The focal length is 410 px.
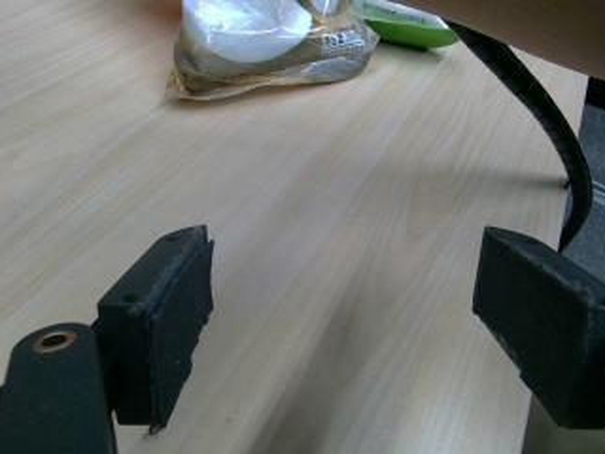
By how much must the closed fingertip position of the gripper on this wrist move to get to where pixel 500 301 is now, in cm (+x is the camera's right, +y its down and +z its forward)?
(3.4, 0.9, -2.1)

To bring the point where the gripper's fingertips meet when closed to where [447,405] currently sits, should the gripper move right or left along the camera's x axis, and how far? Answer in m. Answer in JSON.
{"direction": "right", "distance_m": 0.044}

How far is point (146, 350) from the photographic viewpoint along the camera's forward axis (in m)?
0.069

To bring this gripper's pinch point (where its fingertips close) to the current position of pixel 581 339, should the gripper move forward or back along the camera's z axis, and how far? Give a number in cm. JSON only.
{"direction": "back", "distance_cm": 4.5}

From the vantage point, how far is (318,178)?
220 mm

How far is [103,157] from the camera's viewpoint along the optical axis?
0.210 meters

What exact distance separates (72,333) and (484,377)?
0.504 feet

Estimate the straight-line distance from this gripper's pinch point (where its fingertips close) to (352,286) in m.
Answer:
0.072

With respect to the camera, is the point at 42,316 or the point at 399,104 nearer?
the point at 42,316

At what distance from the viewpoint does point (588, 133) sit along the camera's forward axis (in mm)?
1365

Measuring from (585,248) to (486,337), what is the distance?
1.101m

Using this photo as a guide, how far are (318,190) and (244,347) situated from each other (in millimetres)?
91

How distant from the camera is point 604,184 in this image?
122.0 cm

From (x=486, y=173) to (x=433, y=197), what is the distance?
0.144 ft

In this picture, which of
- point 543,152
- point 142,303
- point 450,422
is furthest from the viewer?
point 543,152

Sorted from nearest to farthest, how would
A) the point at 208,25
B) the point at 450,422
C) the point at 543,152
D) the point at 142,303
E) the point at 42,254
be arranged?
the point at 142,303, the point at 450,422, the point at 42,254, the point at 208,25, the point at 543,152

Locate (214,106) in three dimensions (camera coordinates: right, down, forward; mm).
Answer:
(-52, -71, 245)

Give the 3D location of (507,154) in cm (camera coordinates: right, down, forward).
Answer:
(12.8, -4.5, 25.3)

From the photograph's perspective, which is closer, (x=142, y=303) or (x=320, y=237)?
(x=142, y=303)

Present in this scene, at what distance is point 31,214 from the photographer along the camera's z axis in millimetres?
184

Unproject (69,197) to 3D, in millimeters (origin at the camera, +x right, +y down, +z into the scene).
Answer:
(-109, -14, 192)

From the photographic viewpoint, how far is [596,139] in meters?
1.350

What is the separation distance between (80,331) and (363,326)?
0.123 metres

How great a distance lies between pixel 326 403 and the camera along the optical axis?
0.495 feet

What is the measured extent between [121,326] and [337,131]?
198 mm

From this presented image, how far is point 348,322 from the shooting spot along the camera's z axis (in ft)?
0.563
